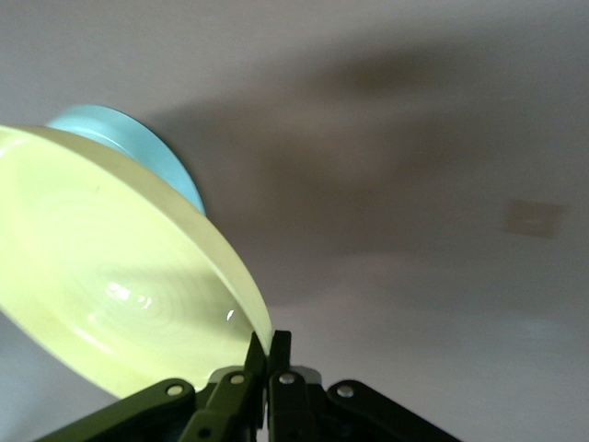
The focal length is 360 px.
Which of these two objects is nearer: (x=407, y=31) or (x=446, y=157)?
(x=407, y=31)

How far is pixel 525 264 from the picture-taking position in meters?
0.230

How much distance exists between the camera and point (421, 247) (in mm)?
249

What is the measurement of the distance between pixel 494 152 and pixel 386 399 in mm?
161

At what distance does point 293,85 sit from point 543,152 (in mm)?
150

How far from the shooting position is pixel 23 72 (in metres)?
0.294

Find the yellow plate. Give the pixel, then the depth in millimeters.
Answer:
(120, 286), 184 millimeters

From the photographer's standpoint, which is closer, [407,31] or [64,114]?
[407,31]

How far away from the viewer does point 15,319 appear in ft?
0.622

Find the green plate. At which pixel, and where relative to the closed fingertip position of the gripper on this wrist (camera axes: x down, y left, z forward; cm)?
(120, 267), offset (-3.8, 7.6, 1.0)

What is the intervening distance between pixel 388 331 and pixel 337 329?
4.5 cm

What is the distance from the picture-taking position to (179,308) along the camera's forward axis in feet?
0.585

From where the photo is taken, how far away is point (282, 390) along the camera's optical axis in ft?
0.363

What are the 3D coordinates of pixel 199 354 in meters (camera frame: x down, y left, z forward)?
(0.071, 0.052, 0.190)

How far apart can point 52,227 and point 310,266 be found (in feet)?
0.590

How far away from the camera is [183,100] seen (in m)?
0.256

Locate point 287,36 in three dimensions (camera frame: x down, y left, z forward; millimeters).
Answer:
(-111, 6, 211)

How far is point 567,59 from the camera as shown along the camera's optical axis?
6.83 inches

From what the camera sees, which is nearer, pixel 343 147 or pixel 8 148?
pixel 8 148
